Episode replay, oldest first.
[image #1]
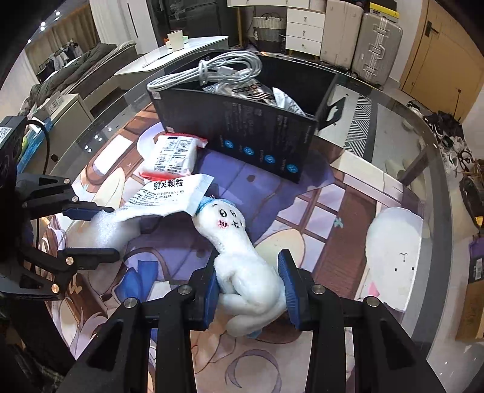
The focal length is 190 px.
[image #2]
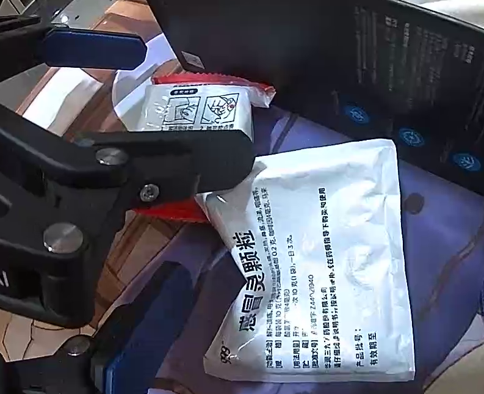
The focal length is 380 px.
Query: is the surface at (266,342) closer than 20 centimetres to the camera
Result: Yes
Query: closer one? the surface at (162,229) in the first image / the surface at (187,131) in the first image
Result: The surface at (162,229) in the first image
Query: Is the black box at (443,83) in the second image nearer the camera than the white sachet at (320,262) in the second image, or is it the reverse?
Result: The black box
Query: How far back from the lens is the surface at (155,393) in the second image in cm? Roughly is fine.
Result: About 13 centimetres
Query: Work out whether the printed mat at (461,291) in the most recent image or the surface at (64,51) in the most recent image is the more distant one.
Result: The surface at (64,51) in the most recent image
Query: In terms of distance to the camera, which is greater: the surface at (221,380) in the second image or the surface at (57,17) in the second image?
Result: The surface at (57,17) in the second image
